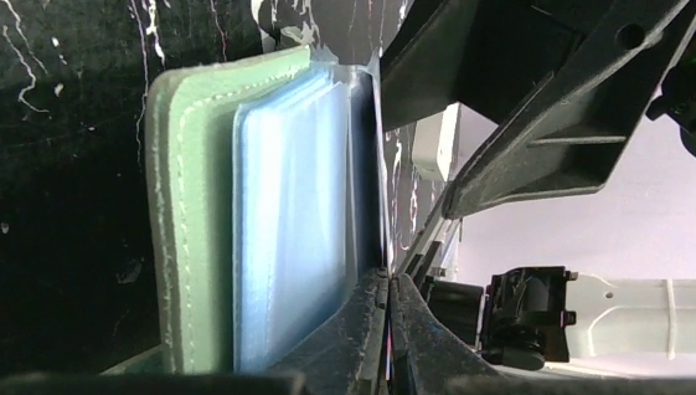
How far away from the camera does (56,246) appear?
11.7cm

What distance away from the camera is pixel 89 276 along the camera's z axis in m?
0.126

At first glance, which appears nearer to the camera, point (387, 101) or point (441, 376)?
point (441, 376)

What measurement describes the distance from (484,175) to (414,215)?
1.034 ft

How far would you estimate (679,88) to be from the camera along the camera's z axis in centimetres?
26.2

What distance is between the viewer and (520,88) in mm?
225

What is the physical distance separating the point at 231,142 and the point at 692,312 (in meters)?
0.449

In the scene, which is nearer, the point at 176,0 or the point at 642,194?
the point at 176,0

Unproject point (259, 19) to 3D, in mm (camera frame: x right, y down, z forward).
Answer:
(-29, -60, 188)

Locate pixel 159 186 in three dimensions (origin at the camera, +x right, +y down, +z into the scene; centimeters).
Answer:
(-2.6, -0.1, 7.8)

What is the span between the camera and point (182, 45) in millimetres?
150

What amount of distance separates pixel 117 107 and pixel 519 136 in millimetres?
115

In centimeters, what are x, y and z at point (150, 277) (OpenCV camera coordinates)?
(-5.2, 2.1, 14.7)

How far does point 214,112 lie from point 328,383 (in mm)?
43

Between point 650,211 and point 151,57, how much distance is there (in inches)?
28.48

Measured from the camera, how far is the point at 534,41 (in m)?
0.211

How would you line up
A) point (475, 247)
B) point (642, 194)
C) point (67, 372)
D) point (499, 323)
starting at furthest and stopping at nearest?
point (475, 247)
point (642, 194)
point (499, 323)
point (67, 372)

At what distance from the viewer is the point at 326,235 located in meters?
0.112

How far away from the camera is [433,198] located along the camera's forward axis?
0.568 meters

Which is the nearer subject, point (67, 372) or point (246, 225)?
point (246, 225)

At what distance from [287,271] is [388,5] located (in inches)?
10.71

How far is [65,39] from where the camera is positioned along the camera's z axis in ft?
0.377

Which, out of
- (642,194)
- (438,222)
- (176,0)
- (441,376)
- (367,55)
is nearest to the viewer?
(441,376)
